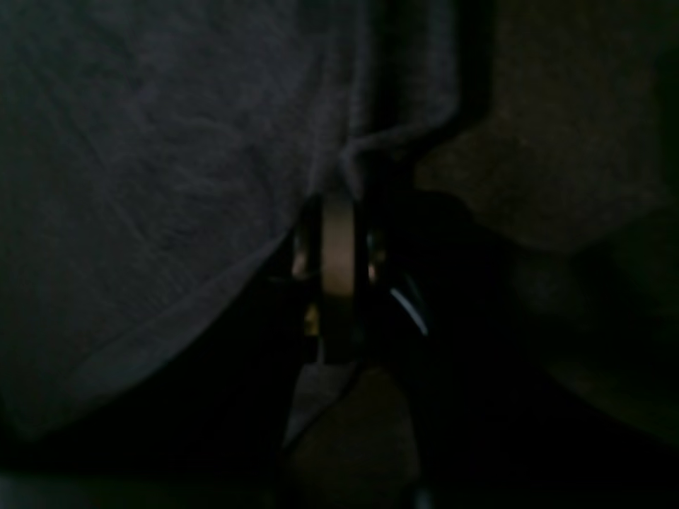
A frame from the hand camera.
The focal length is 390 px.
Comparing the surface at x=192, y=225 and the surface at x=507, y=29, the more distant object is the surface at x=192, y=225.
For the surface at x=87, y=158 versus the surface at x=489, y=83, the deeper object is the surface at x=87, y=158.
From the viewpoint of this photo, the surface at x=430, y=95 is 0.089 m away.
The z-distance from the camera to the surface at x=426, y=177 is 0.096 m.
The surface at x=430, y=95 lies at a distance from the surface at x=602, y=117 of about 0.035 m.
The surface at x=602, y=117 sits 0.075 m from the camera.
